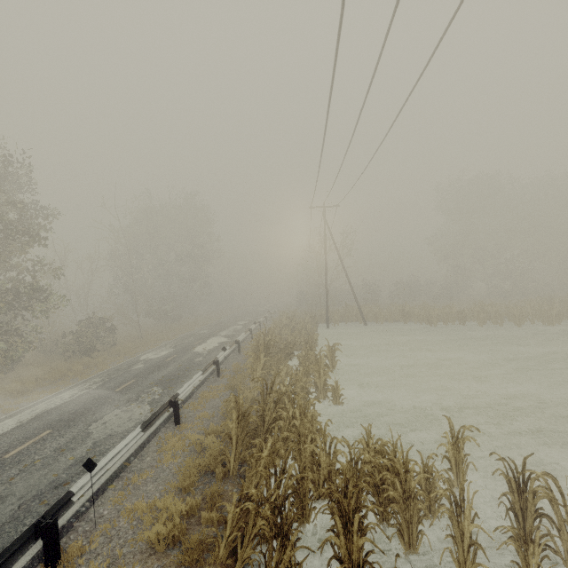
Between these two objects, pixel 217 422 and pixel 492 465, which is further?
pixel 217 422

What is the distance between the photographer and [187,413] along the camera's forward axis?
10797 millimetres

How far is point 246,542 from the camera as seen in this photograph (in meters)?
4.83

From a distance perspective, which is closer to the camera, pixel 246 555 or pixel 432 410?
pixel 246 555

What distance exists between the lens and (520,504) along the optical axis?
190 inches

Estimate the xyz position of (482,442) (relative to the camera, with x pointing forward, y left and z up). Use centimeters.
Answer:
(839, -586, -468)

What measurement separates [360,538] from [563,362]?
1602 cm

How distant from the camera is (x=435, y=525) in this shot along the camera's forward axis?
5.70m

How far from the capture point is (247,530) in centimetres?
479

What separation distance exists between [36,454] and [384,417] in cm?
1107

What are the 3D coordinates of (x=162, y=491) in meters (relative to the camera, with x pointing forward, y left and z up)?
(6.65, 2.84, -4.85)

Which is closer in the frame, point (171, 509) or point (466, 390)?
point (171, 509)

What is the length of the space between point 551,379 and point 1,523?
18.6m

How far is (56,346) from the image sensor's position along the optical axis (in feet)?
80.0

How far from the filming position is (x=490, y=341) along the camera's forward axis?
744 inches

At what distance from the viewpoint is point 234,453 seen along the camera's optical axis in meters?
7.08

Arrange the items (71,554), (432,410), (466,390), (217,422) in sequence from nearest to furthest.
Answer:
(71,554)
(217,422)
(432,410)
(466,390)

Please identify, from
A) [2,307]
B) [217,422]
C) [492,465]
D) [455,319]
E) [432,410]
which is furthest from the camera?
[455,319]

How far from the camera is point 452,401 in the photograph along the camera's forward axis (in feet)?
36.8

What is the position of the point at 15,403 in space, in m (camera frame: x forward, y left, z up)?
(13.46, 12.72, -5.66)

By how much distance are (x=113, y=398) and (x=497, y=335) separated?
77.9 ft

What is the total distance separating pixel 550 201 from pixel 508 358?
34.1 meters
